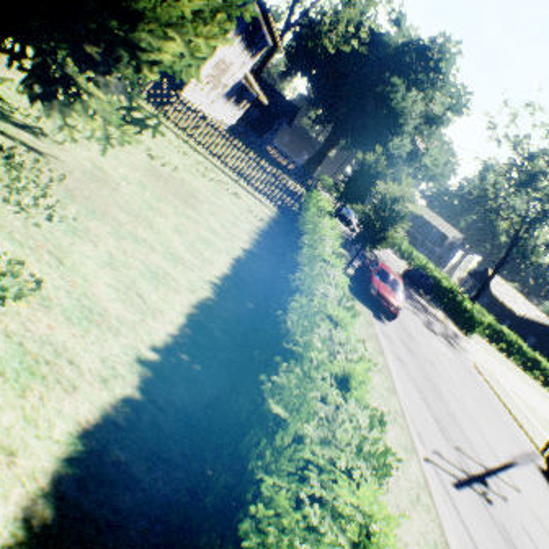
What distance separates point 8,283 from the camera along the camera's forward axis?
21.9ft

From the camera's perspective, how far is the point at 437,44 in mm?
64601

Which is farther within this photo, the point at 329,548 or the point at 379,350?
the point at 379,350

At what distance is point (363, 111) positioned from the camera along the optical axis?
62686 mm

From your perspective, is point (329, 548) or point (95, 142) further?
point (95, 142)

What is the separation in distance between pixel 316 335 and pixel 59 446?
2.75 m

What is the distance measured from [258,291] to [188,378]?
5686mm

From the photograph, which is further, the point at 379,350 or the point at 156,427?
the point at 379,350

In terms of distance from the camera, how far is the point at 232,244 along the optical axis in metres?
15.2

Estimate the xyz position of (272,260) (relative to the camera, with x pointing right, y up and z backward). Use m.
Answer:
(0.02, 0.50, -16.84)

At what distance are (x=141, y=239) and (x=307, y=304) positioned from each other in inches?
174

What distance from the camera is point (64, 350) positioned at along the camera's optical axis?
629 cm

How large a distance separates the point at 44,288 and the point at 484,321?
40789mm

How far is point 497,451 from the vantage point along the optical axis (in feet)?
51.6

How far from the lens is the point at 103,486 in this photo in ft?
16.6

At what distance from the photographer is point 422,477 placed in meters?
9.71

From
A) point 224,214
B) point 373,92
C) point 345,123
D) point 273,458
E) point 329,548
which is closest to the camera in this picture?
point 329,548

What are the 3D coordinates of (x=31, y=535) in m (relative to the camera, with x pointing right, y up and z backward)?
(-1.67, -1.82, -4.29)

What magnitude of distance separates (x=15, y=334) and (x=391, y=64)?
65937 millimetres

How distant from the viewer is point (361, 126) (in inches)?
2487

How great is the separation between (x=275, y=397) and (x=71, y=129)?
7.78m

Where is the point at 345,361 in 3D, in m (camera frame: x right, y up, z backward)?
(0.87, -1.01, -6.25)

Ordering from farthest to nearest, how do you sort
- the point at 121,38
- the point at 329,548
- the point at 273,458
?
the point at 121,38 > the point at 273,458 > the point at 329,548
